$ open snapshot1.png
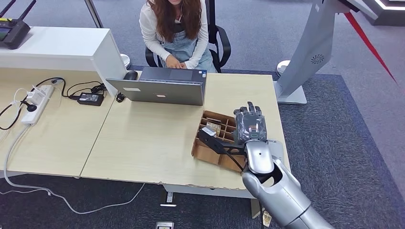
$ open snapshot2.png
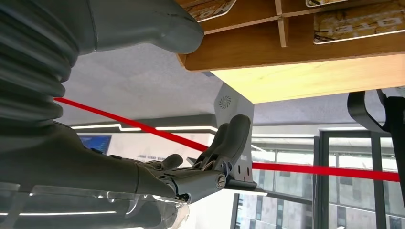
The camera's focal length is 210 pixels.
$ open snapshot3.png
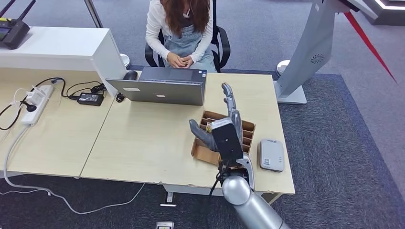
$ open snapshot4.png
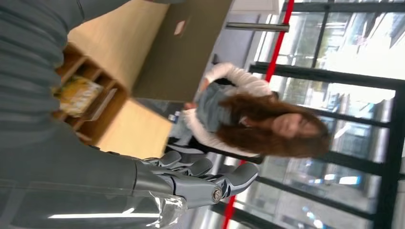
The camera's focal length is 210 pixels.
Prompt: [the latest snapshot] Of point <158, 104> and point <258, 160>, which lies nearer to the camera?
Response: point <158, 104>

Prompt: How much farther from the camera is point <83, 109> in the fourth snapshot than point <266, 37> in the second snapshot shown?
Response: 12.5 centimeters

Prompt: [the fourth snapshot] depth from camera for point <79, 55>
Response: 31.3 centimeters

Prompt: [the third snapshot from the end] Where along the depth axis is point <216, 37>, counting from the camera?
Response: 21.1 centimeters

